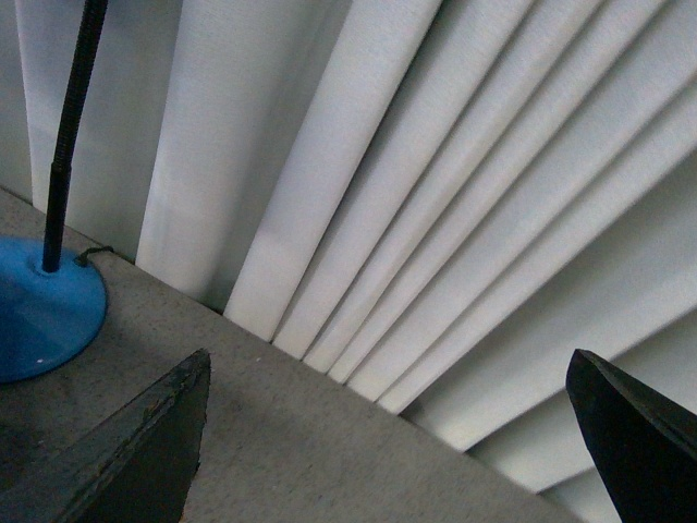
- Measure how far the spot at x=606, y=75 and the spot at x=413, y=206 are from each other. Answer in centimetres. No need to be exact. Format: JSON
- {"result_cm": 13}
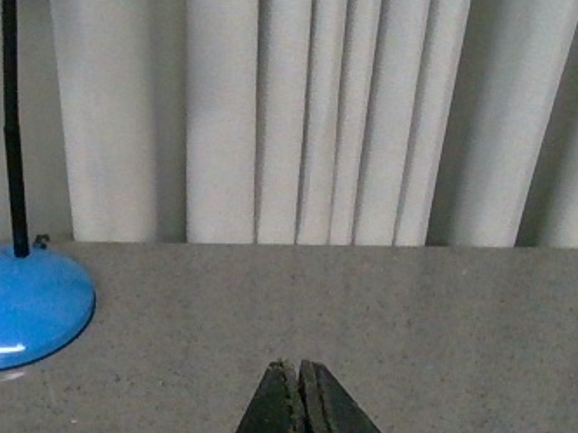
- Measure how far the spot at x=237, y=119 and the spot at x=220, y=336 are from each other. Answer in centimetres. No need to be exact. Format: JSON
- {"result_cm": 17}
